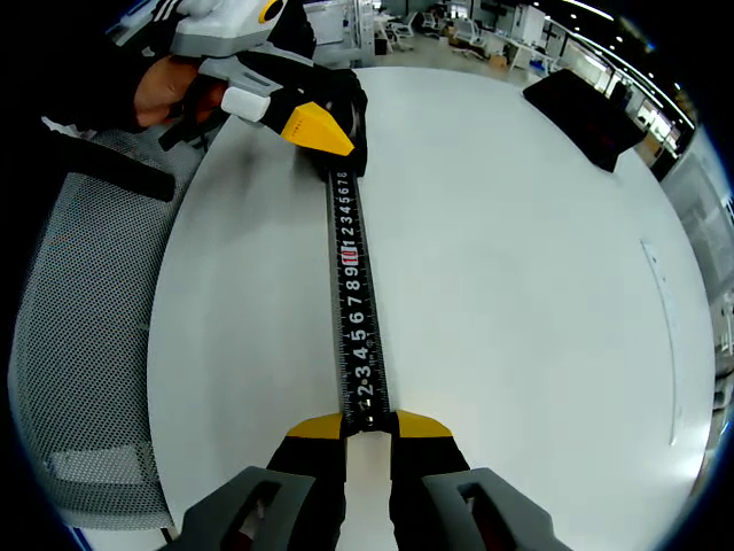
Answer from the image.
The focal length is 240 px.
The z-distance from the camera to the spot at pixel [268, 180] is 19.0 centimeters.
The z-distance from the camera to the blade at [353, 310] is 12.9 centimeters.
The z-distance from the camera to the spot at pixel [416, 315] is 14.3 centimeters.
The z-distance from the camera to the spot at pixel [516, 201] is 17.3 centimeters.
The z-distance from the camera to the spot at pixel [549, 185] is 18.2 centimeters.
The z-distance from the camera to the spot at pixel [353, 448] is 11.7 centimeters.
